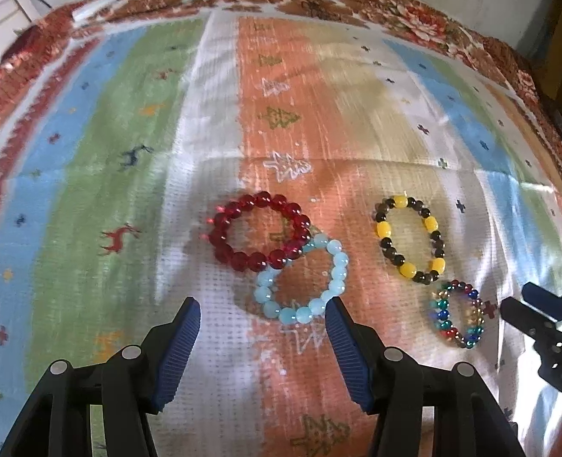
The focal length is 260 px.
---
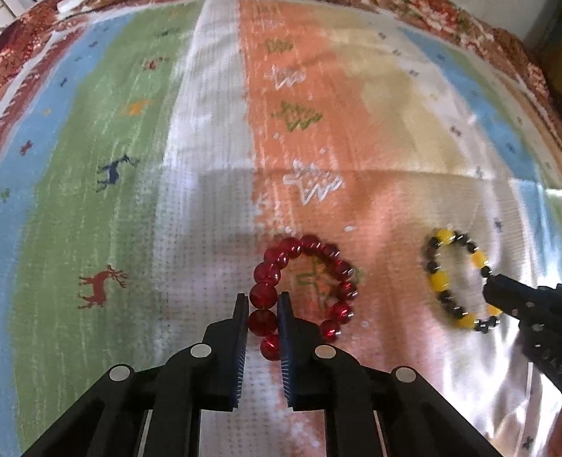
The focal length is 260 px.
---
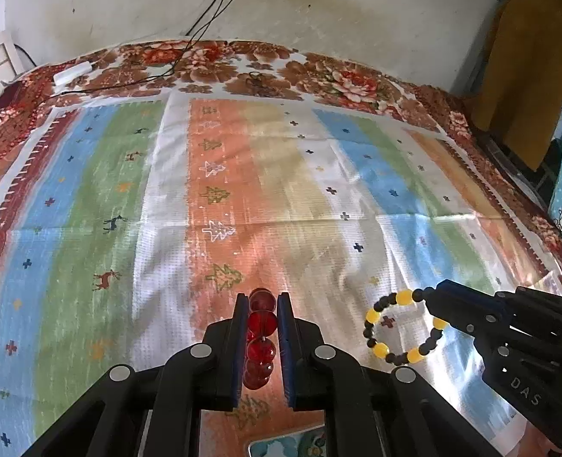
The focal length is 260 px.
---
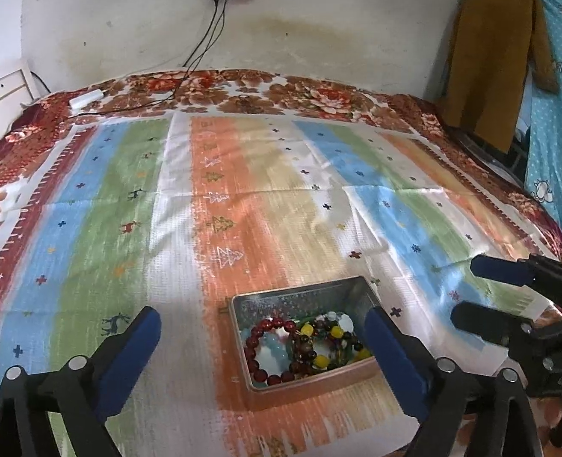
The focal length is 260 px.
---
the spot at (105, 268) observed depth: 28.2 cm
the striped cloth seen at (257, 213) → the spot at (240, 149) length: 23.2 cm
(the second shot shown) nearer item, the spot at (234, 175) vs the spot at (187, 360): the spot at (187, 360)
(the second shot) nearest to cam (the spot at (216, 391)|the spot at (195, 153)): the spot at (216, 391)
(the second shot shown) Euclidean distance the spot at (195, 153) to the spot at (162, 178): 3.0 cm
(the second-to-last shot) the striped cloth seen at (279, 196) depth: 40.1 cm
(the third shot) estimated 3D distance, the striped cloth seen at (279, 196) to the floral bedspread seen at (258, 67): 59.6 cm
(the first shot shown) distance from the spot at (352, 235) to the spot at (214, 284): 11.5 cm
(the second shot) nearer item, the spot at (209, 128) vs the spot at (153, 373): the spot at (153, 373)
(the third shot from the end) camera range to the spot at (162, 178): 16.4 cm
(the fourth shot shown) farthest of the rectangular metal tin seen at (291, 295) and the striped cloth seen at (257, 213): the striped cloth
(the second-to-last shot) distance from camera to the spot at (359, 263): 34.9 cm
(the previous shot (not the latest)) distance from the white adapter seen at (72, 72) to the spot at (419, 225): 107.8 cm
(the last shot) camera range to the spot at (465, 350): 26.5 cm
